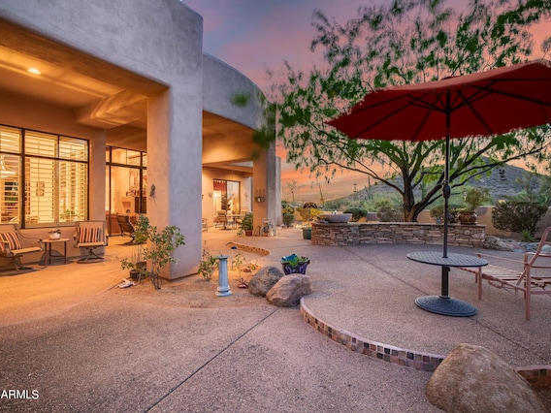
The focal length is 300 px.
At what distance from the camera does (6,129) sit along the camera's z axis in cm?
642

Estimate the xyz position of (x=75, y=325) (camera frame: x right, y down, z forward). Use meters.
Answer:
(-2.11, 1.25, 3.16)

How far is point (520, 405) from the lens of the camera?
5.42 ft

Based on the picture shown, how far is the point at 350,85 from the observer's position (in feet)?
28.7

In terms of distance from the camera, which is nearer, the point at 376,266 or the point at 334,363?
the point at 334,363

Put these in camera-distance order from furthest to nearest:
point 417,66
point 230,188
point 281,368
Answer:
1. point 230,188
2. point 417,66
3. point 281,368

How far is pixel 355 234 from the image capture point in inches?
324

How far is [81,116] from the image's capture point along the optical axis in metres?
7.06

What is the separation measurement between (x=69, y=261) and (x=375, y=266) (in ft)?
21.9

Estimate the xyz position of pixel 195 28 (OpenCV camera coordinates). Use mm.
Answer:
(-1419, -3173, 5293)

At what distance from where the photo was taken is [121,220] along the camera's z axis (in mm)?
9322

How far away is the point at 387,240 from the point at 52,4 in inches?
325

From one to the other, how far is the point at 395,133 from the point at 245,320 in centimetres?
302

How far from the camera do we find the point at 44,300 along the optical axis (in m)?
4.03

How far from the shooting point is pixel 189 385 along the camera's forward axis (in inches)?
81.6

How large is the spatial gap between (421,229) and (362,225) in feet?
5.25

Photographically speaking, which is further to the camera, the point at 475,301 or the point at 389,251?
the point at 389,251

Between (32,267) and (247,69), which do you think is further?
(247,69)

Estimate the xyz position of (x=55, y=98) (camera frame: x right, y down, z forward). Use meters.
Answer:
(-4.74, -2.34, 6.48)

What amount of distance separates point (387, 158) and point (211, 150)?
615 cm

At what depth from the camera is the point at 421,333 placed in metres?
2.55

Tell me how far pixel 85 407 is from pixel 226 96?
6493mm

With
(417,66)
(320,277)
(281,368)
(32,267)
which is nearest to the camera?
(281,368)
